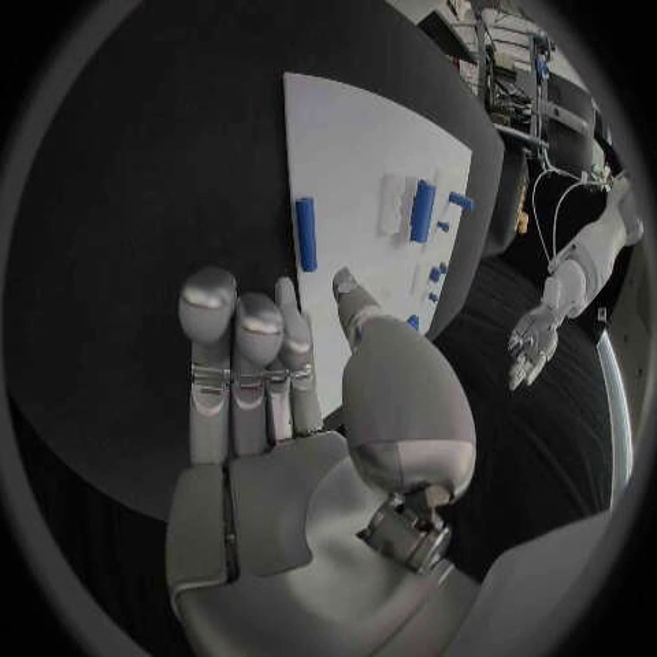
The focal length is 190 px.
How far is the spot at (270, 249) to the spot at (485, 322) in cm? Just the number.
162.7
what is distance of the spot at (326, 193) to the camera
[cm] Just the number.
14.4
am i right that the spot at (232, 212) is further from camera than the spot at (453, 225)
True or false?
false
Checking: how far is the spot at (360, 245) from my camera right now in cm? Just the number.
19.2
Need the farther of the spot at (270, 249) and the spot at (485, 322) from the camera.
spot at (485, 322)
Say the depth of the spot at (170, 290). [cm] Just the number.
11.4
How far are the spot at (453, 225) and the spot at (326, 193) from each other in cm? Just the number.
31.4
